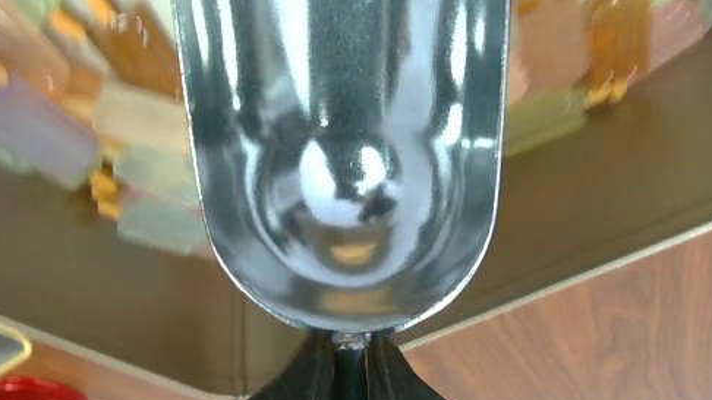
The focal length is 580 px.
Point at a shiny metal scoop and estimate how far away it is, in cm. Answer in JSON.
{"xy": [343, 28], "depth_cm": 10.1}
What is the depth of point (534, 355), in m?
0.325
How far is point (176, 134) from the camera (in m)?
0.163
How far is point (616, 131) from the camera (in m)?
0.167
